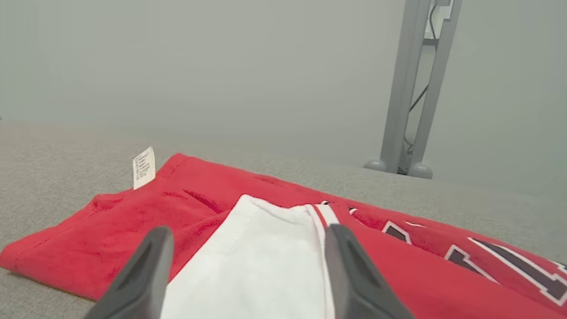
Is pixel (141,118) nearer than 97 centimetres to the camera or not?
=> Yes
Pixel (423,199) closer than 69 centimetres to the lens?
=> Yes
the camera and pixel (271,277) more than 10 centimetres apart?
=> Yes
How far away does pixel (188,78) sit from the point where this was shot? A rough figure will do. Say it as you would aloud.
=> Sixty-nine centimetres
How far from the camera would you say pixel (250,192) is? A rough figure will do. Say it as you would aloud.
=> Thirty-two centimetres
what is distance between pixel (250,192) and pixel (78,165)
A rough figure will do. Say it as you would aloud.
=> Twenty centimetres
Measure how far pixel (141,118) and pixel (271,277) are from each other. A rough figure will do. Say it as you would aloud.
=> Sixty-three centimetres
